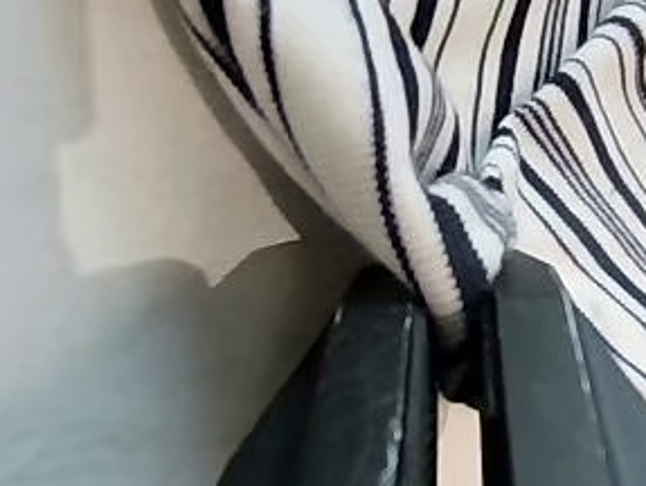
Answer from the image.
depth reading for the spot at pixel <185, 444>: 8.4 cm
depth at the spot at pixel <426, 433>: 6.7 cm
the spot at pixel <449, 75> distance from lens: 10.7 cm
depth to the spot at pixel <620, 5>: 12.9 cm
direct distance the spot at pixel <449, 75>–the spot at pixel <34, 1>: 5.7 cm
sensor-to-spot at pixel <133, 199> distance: 8.4 cm
